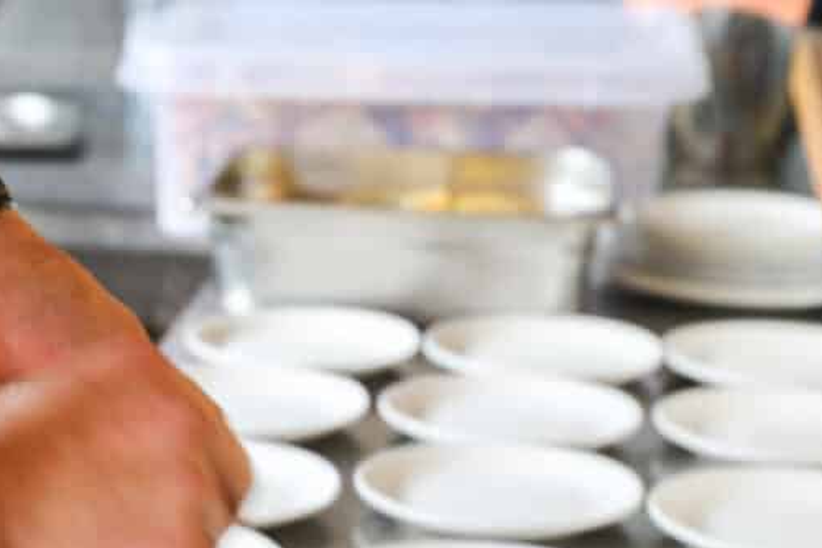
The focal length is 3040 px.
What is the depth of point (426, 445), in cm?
163.7
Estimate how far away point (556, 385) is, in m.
1.748
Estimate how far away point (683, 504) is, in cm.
155.9
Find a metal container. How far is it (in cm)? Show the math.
Position in the image: (410, 227)
Endpoints: (212, 231), (597, 227)
Size in the image = sqrt((597 - 212)^2 + (231 - 227)^2) = 385 px
Actual size: about 23.9 cm
Distance from the camera = focal length * actual size / size in the image = 3040 * 23.9 / 385 = 188.7 cm
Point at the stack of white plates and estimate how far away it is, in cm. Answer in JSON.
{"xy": [729, 250], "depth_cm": 199.5}
